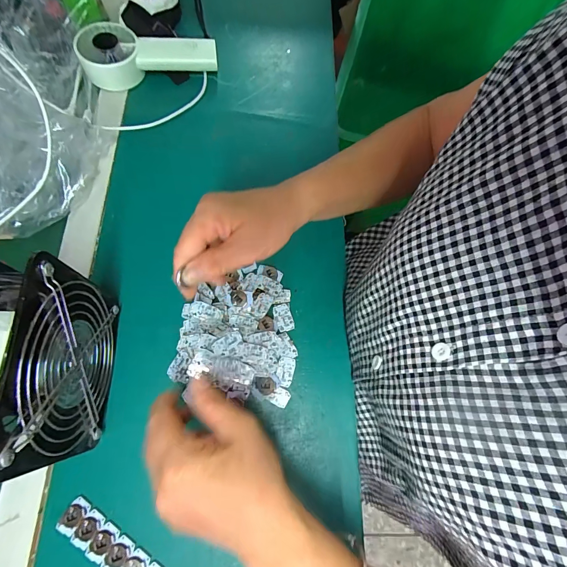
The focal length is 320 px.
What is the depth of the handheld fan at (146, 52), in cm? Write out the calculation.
Opposite edges: (73, 46), (217, 70)
Physical size ~ 20.2 cm
Apparent size = sqrt((217 - 73)**2 + (70 - 46)**2) = 146 px
Distance = focal length * physical size / apparent size = 320 * 20.2 / 146 = 44.3 cm
